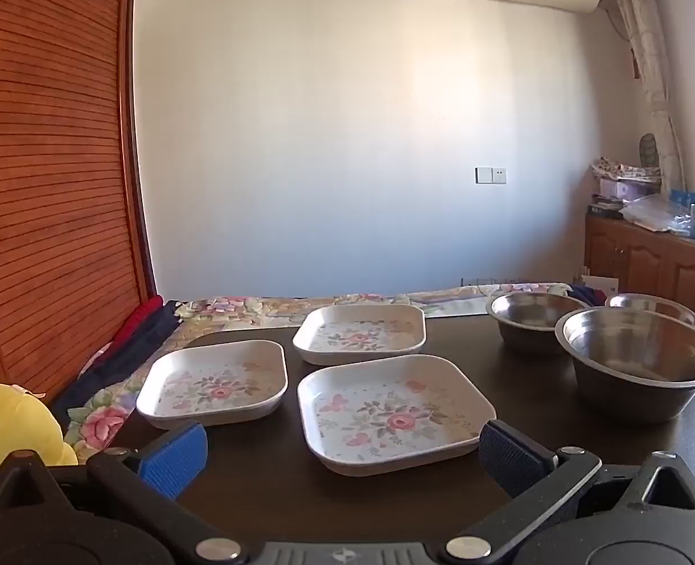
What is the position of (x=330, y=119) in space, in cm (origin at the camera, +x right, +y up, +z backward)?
(-8.2, 82.9, -204.1)

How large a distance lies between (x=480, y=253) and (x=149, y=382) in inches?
80.25

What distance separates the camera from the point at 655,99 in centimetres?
156.2

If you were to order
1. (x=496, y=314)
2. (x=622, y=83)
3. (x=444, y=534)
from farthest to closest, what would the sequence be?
1. (x=622, y=83)
2. (x=496, y=314)
3. (x=444, y=534)

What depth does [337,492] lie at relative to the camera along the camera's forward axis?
251 millimetres

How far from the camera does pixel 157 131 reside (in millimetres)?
2051

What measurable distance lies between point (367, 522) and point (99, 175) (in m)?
1.15

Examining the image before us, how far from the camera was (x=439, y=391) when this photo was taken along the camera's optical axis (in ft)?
1.19

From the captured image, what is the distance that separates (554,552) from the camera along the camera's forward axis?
0.05 meters

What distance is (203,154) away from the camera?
2086mm

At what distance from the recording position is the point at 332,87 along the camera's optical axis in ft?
6.56

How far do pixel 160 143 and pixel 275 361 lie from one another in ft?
6.81

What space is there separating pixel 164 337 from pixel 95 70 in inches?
32.34

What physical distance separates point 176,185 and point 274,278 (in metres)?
0.76

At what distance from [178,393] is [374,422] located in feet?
0.65

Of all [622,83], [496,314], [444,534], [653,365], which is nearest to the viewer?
[444,534]

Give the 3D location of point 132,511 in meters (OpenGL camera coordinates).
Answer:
(-0.041, -0.042, -0.064)

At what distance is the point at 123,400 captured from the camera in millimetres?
759

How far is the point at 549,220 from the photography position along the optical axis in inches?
83.59

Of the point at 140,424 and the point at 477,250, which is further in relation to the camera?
the point at 477,250

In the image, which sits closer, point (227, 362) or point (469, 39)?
point (227, 362)

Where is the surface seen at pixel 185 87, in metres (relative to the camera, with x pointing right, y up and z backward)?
(-0.859, 1.068, -1.993)

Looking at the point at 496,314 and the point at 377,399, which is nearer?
the point at 377,399
